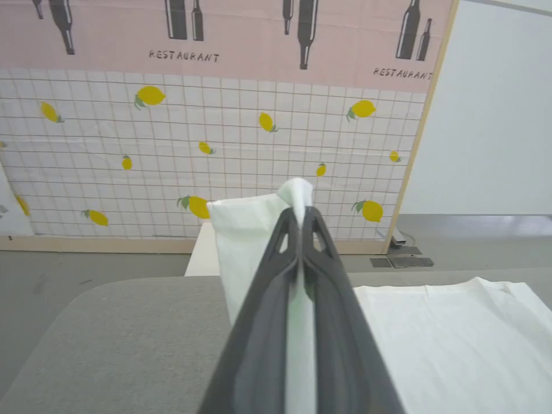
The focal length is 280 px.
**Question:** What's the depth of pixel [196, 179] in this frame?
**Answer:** 91.4cm, roughly.

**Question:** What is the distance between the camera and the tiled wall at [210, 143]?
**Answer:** Close to 85.2cm.

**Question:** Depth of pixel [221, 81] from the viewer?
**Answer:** I'd say 76.0cm.

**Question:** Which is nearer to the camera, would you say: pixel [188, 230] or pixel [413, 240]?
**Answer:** Pixel [188, 230] is in front.

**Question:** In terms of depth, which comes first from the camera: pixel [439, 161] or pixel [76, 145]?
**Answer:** Pixel [76, 145] is nearer the lens.

